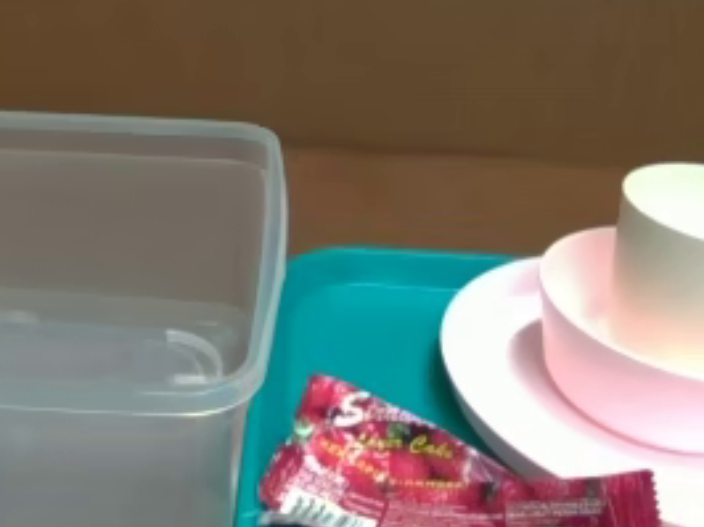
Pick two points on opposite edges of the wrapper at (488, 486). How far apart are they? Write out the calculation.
Physical size ≈ 12.9 cm
Endpoints: (279, 447), (659, 518)
Size in the image = √((659 − 279)² + (518 − 447)²) = 387 px
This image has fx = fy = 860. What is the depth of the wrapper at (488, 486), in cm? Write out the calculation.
Distance from the camera = focal length × physical size / size in the image = 860 × 12.9 / 387 = 28.7 cm
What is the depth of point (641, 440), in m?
0.33
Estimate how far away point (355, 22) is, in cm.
57.8
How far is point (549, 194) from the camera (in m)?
0.56
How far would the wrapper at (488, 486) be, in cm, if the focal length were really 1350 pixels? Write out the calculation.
Distance from the camera = focal length × physical size / size in the image = 1350 × 12.9 / 387 = 45.0 cm
